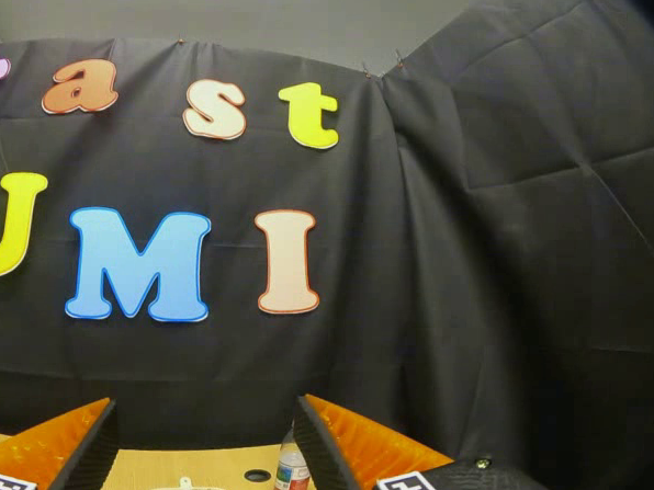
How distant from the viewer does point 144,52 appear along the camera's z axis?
2.836ft

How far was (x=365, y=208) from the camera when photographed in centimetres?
103.0

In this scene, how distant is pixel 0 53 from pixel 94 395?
1.252 meters

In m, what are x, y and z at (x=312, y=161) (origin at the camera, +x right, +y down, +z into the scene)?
(-0.034, -0.276, 1.019)

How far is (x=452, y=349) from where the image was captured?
29.87 inches

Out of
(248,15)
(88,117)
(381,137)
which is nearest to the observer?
(88,117)

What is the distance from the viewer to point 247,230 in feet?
2.867

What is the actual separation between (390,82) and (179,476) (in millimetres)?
1475

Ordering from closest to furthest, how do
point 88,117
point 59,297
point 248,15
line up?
point 59,297, point 88,117, point 248,15

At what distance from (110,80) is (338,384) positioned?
1176mm

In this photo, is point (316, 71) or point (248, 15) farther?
point (248, 15)

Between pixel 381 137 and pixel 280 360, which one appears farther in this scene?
pixel 381 137

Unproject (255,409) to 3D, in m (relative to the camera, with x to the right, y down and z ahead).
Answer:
(-0.152, 0.468, 0.786)

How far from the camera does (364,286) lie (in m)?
0.945

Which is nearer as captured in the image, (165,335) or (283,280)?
(165,335)

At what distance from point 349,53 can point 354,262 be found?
6.569ft

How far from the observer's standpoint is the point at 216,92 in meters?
0.935

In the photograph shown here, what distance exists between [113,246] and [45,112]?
501 millimetres

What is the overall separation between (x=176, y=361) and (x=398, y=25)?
2.576 metres

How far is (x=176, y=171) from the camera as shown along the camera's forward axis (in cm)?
82.2

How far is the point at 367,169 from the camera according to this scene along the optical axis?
107.2cm

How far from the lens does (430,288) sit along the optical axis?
84.7cm

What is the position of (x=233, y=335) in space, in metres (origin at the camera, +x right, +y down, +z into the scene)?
(-0.217, 0.250, 0.800)
